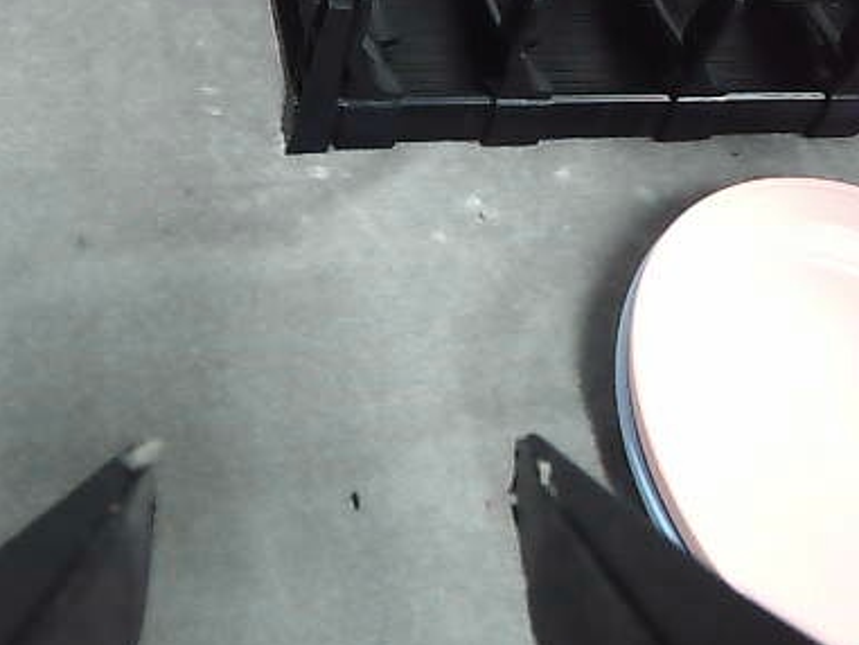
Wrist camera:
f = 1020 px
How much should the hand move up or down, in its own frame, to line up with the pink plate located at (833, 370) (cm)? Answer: 10.8 cm down
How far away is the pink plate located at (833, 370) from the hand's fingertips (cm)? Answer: Approx. 30.7 cm
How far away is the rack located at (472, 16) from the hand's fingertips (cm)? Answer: Approx. 32.8 cm
